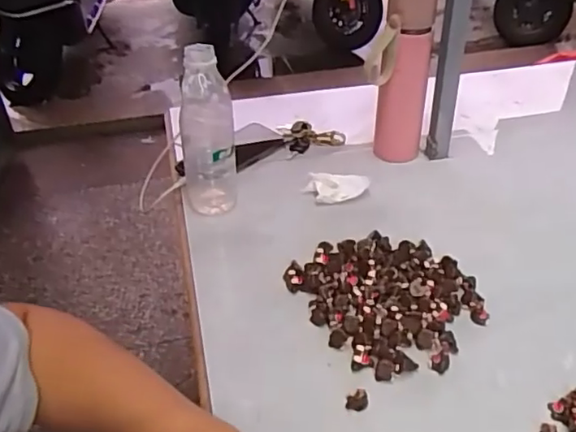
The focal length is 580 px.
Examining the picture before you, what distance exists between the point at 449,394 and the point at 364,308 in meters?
0.12

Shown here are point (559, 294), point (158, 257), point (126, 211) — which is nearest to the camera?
point (559, 294)

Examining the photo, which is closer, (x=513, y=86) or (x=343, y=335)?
(x=343, y=335)

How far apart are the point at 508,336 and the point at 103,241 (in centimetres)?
149.4

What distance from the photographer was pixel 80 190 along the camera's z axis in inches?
81.41

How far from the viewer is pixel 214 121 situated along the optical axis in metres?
0.70

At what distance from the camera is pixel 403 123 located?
2.675ft

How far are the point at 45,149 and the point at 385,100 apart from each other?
1.80 meters

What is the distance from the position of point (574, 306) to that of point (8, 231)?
1.76 meters

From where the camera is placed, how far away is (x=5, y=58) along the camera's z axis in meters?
2.46

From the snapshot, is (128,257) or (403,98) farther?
(128,257)

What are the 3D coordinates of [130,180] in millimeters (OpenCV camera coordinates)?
(-574, -129, 2121)

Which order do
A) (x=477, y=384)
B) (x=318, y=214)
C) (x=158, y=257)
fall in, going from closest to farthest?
(x=477, y=384)
(x=318, y=214)
(x=158, y=257)

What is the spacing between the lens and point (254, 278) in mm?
665

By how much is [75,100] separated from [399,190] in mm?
2064

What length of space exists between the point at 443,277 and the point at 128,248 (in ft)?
4.45

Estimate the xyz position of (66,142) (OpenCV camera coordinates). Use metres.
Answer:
(-0.873, -0.290, 2.300)

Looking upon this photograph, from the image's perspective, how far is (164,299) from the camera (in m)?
1.64

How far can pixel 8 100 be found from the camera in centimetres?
250.5

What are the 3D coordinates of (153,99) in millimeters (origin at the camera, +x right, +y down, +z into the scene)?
(-607, -528, 2635)

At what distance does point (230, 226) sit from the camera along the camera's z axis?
0.74 m

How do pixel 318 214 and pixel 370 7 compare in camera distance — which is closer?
pixel 318 214

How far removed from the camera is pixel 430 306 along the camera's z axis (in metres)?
0.61
